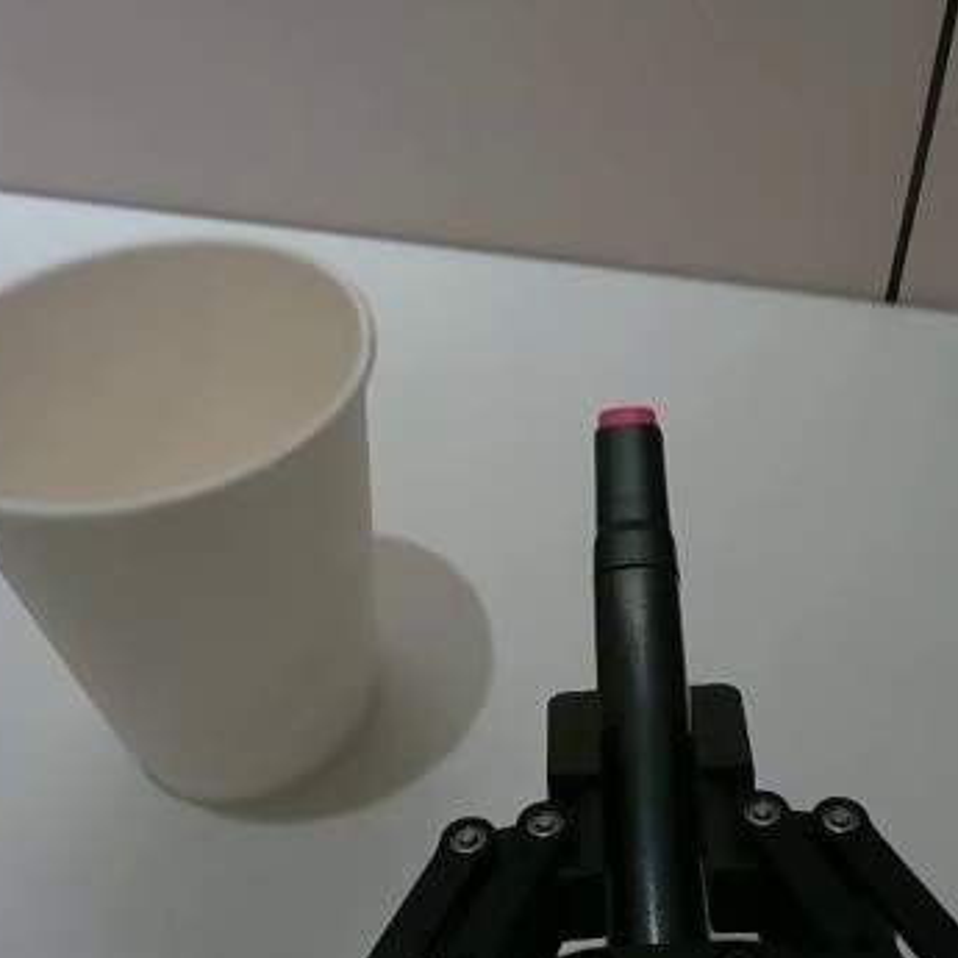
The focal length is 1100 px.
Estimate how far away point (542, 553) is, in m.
0.375
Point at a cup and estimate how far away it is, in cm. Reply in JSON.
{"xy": [140, 423], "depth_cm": 28.7}
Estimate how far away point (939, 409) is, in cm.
42.7
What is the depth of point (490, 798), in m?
0.314
